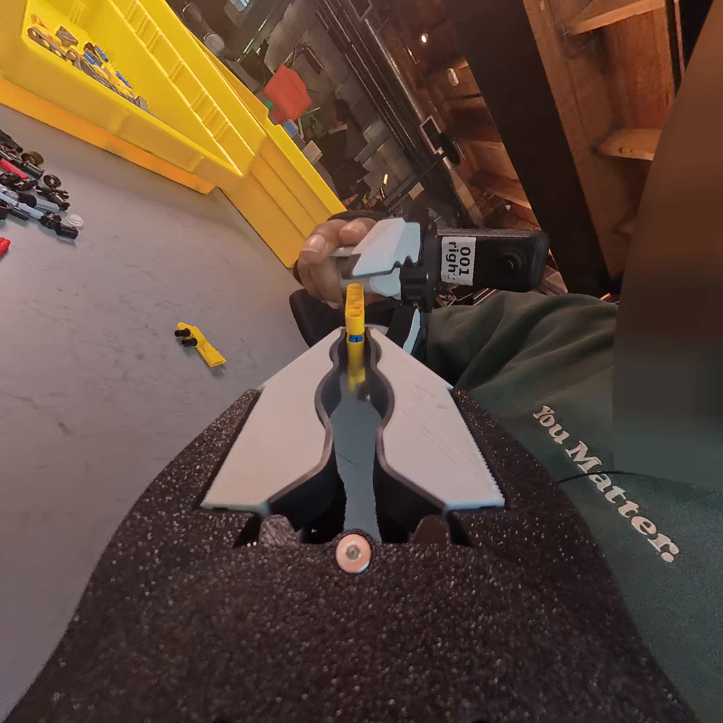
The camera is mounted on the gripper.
1. Is the blue pin near [355, 339] nearer to the point the photo was taken from than point [122, 92]?
yes
2. Depth to point [321, 260], please.
21.0 cm
3. Measure how far the grey desk near [117, 293] and the yellow beam near [355, 313] are from each other.
16.4 cm
4. how far away is point [189, 386] from the camera in this shot
18.8 cm
5. Tell me whether the yellow beam near [355, 313] is closer to the camera than the grey desk near [117, 293].
yes
6. Determine whether point [409, 421] is positioned farther from the camera than point [94, 592].
yes
7. How far is it from point [409, 421] over to point [321, 260]?
15.8 cm
